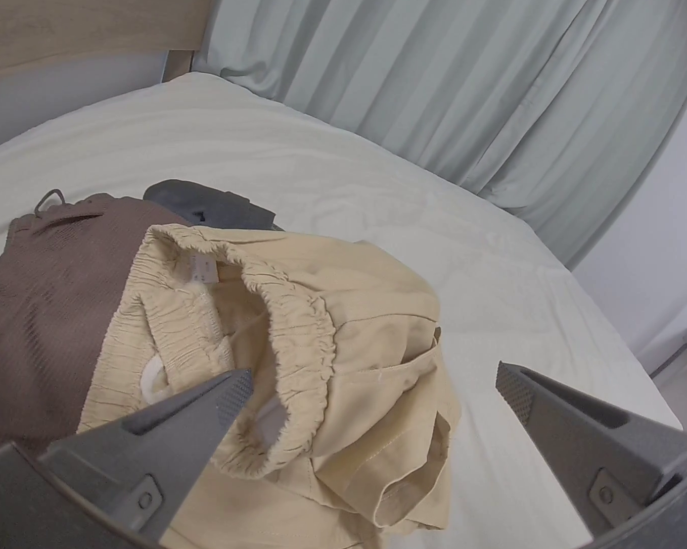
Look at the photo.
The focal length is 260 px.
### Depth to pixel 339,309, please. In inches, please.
About 4.8 in.

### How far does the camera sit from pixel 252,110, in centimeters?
About 67.1 cm.

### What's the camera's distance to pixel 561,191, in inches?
About 49.5 in.

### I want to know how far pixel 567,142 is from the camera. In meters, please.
About 1.023 m.

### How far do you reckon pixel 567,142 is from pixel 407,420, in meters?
About 1.683 m.

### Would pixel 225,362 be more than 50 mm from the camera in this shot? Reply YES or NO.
YES.

